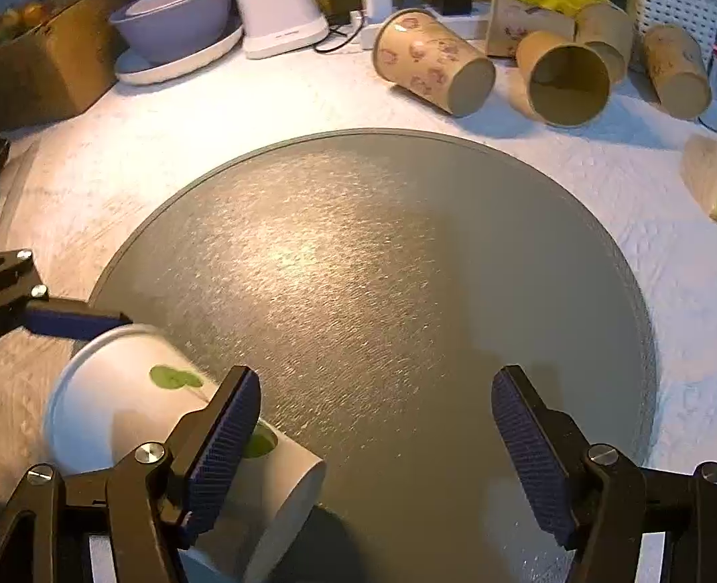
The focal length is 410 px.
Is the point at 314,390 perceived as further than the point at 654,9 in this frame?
No

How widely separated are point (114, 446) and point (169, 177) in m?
0.240

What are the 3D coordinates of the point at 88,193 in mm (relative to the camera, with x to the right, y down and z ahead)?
(-232, -79, 291)

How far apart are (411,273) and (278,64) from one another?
0.309m

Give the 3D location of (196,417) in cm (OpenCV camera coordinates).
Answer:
(-4.1, 3.2, 9.5)

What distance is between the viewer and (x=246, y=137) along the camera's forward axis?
30.3 cm

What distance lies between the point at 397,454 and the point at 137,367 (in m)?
0.103

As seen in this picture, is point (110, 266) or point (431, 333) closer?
point (431, 333)

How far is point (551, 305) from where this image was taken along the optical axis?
185mm

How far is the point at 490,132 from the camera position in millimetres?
274

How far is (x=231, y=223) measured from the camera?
246mm

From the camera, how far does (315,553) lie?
13.6cm

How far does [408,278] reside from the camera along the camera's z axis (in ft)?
0.677

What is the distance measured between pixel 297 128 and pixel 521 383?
0.268m

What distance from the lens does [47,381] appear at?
0.636ft

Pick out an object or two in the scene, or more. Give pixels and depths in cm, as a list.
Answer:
- cup (139, 414): 10.7 cm

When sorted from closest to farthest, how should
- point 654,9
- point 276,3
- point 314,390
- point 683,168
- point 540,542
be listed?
point 540,542, point 314,390, point 683,168, point 654,9, point 276,3

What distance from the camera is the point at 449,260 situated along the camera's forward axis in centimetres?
20.9
